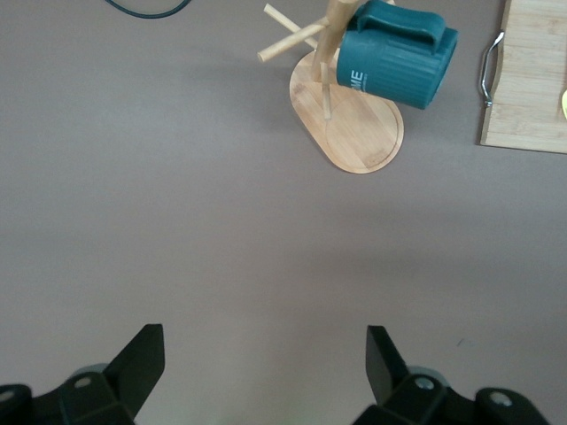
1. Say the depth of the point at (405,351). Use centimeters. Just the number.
64.0
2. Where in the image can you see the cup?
(394,65)
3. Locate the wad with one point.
Wad not visible
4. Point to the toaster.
Toaster not found
